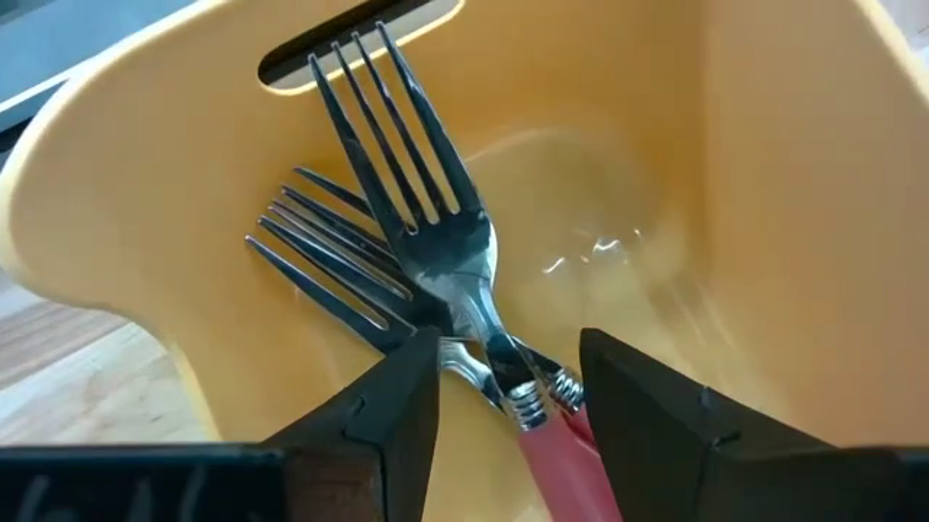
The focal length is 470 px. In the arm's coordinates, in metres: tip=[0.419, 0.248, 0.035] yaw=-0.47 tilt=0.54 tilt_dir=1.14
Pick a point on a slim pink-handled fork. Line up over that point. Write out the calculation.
Slim pink-handled fork: at (443, 248)
Going straight down, the gripper lands at: (510, 347)
Gap right in the image ≈ -0.016 m
Gap up in the image ≈ 0.023 m
Image right, in the arm's axes = (cos(yaw), sin(yaw)) = (cos(-0.47), sin(-0.47)) = (0.892, -0.453)
Image up, in the arm's axes = (-sin(yaw), cos(yaw)) = (0.453, 0.892)
Move = gap right × image right + gap up × image up = -0.016 × (0.892, -0.453) + 0.023 × (0.453, 0.892) = (-0.004, 0.028) m
New position = tip + move = (0.419, 0.248) + (-0.004, 0.028) = (0.415, 0.276) m
Length of the move = √((-0.004)² + 0.028²) = 0.028 m
Lined up already (within 0.02 m)? 0.028 ≥ 0.02, so no
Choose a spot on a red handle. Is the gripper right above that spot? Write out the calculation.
Red handle: at (562, 457)
Going straight down, the gripper lands at: (510, 347)
Gap right in the image ≈ 0.012 m
Gap up in the image ≈ -0.026 m
Image right, in the arm's axes = (cos(yaw), sin(yaw)) = (cos(-0.47), sin(-0.47)) = (0.892, -0.453)
Image up, in the arm's axes = (-sin(yaw), cos(yaw)) = (0.453, 0.892)
Move = gap right × image right + gap up × image up = 0.012 × (0.892, -0.453) + (-0.026) × (0.453, 0.892) = (-0.001, -0.029) m
New position = tip + move = (0.419, 0.248) + (-0.001, -0.029) = (0.418, 0.219) m
Length of the move = √((-0.001)² + (-0.029)²) = 0.029 m
Lined up (within 0.02 m)? 0.029 ≥ 0.02, so no
